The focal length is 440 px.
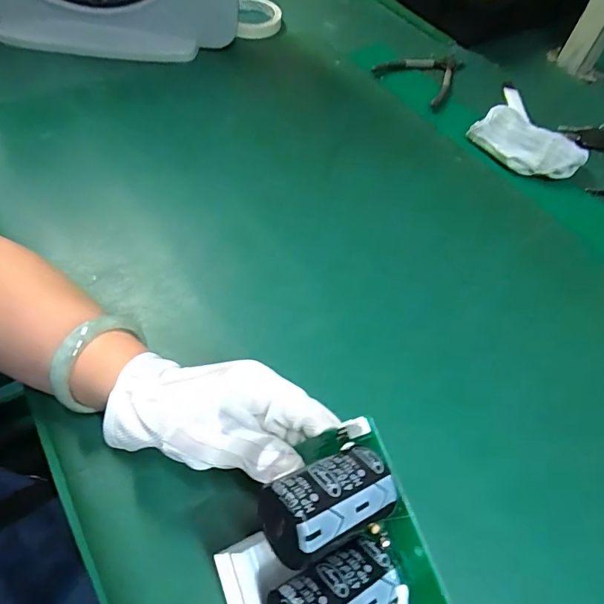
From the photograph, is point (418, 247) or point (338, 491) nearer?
point (338, 491)

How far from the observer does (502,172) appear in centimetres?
52.4

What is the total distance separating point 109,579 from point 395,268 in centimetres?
36.2

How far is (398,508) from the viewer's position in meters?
0.200

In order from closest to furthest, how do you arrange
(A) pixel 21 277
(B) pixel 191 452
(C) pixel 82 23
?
(B) pixel 191 452 < (A) pixel 21 277 < (C) pixel 82 23

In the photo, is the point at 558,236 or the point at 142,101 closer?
the point at 558,236

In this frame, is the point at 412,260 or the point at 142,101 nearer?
the point at 412,260

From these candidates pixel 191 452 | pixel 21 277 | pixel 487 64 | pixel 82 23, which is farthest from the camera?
pixel 487 64

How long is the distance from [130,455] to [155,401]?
0.082m

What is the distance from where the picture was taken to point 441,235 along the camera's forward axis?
19.12 inches

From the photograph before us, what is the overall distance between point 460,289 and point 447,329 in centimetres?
4.8

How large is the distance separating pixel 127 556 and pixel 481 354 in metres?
0.330

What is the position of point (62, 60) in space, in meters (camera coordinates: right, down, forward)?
(-0.312, -0.315, 0.571)

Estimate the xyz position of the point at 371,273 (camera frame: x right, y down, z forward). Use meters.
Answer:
(0.075, -0.031, 0.471)

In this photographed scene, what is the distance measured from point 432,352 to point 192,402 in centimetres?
25.7

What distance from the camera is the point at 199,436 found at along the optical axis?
239 mm

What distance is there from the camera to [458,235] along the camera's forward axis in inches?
19.07

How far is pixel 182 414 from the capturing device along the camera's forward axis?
0.796 ft

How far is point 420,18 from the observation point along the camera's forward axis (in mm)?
699

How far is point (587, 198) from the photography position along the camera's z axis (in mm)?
512

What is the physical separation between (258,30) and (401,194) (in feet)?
1.198

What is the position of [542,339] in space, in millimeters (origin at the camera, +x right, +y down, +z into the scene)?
(231, 36, 419)

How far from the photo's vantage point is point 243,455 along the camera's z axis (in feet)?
0.795
